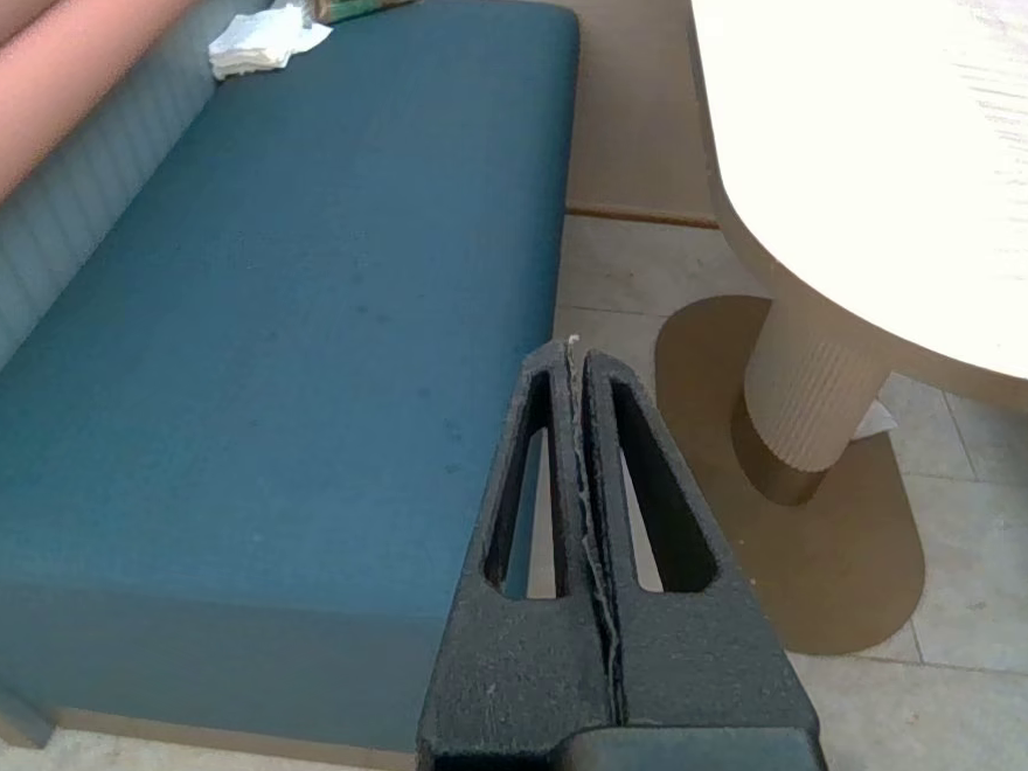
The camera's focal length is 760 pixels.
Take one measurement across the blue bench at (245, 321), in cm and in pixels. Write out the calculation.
True span ≈ 104.5 cm
Endpoints: (111, 730), (343, 25)
Apparent span = √((343 − 111)² + (730 − 25)²) = 742 px
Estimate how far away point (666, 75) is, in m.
1.42
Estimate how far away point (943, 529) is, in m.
1.16
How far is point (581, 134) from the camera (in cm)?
154.0
